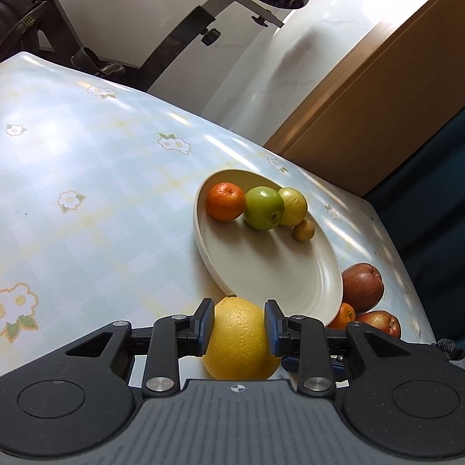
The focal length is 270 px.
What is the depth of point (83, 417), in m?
0.042
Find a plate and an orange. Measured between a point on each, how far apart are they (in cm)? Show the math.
Plate: pixel (256, 265), depth ≈ 26.8 cm
Orange: pixel (226, 199), depth ≈ 25.2 cm
Offset across the image ≈ 7.0 cm
Depth offset = 26.8 - 25.2 = 1.6 cm
Straight-line distance = √(offset across the image² + depth offset²) = √(7.0² + 1.6²) = 7.2 cm
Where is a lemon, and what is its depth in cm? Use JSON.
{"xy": [238, 351], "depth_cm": 14.0}
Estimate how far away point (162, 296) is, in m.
0.195
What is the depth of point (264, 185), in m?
0.333
